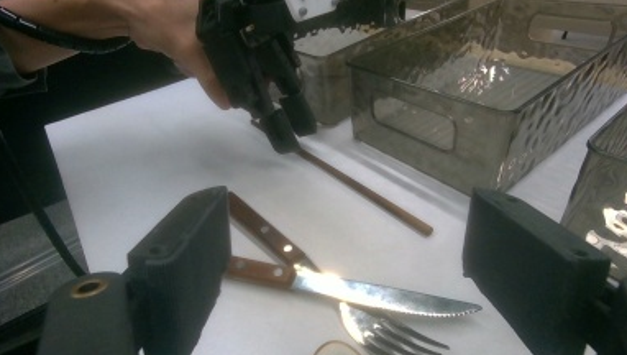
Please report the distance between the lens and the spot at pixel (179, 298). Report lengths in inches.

3 inches.

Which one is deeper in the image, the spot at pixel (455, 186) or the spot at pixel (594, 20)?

The spot at pixel (594, 20).

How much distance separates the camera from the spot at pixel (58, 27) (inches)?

11 inches.

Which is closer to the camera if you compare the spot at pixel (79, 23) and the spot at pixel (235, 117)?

The spot at pixel (79, 23).

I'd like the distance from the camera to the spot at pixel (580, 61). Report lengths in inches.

15 inches.

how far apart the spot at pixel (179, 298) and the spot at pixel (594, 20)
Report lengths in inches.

19 inches.

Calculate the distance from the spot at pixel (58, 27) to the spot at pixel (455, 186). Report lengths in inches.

13 inches.

